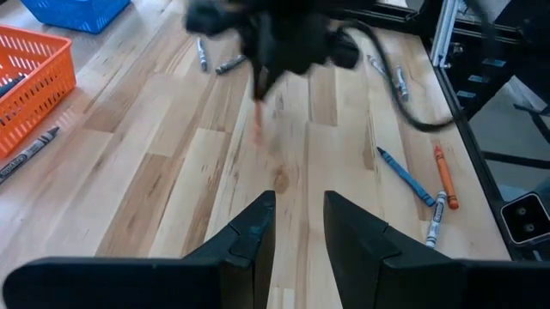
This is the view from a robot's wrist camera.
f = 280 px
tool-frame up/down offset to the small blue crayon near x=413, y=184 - 8.5 cm down
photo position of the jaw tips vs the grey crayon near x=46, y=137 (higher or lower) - lower
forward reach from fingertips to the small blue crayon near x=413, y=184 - 19.8 cm
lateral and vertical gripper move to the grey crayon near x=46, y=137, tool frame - 25.8 cm left, 2.6 cm down
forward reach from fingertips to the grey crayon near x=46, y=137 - 18.7 cm
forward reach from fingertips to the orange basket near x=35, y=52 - 25.8 cm
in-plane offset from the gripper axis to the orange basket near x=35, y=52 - 30.2 cm left, 6.0 cm up
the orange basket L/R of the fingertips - left
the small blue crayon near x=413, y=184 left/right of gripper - right
